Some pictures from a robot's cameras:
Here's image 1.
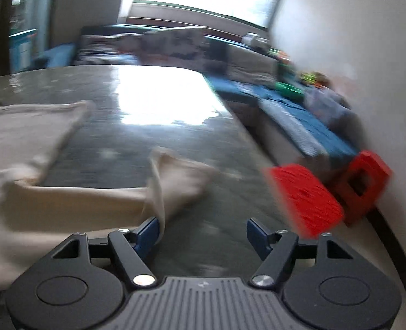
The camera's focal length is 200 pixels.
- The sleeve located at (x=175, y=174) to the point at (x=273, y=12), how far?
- 329.6 centimeters
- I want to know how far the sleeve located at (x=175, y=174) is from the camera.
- 20.7 centimeters
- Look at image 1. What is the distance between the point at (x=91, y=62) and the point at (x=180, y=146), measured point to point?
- 160.3 centimeters
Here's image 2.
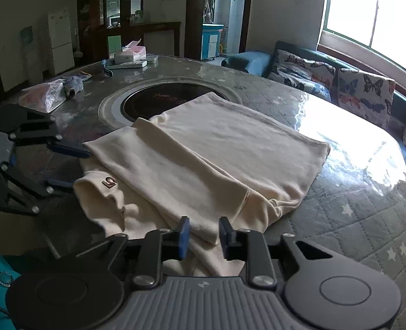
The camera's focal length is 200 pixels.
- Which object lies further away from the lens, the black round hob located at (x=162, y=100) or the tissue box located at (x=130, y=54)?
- the tissue box
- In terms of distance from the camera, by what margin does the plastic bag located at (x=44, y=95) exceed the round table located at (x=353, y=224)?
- 16.1 centimeters
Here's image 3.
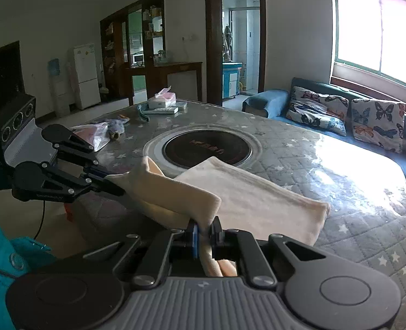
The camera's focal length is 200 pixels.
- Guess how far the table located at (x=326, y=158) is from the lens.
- 47.8 centimeters
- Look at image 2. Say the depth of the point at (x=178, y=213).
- 18.9 centimeters
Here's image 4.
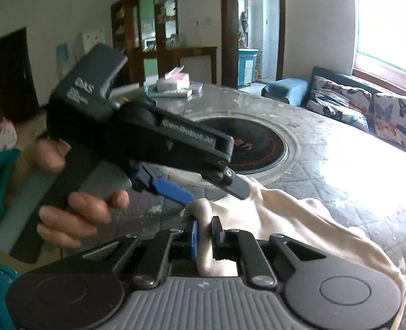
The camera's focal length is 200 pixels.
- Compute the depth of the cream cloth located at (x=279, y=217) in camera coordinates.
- 20.8 centimeters
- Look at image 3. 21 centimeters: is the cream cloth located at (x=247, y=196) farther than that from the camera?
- yes
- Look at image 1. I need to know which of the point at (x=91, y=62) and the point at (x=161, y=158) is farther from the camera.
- the point at (x=91, y=62)
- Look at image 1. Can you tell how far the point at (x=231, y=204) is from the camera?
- 20.8 centimeters
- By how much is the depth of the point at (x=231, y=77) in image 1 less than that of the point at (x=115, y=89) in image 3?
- 255.9 centimeters
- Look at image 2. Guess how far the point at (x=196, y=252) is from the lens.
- 15.8 centimeters
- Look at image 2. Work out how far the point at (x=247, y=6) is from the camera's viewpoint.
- 168.1 centimeters
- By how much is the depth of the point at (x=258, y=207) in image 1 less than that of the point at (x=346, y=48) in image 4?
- 114.7 centimeters
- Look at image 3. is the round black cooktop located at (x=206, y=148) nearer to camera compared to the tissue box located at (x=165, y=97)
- yes
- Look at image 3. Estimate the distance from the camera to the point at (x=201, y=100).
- 297.6 centimeters
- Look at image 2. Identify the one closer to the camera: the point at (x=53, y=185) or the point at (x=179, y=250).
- the point at (x=179, y=250)
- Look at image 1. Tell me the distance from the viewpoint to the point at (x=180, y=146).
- 26.5 centimeters
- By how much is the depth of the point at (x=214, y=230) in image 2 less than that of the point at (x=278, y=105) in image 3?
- 153.1 centimeters
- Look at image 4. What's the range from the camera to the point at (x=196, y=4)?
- 225.6 centimeters
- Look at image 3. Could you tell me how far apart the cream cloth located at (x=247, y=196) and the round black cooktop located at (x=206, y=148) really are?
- 22.1 centimeters
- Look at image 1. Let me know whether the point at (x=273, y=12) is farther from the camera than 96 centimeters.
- yes
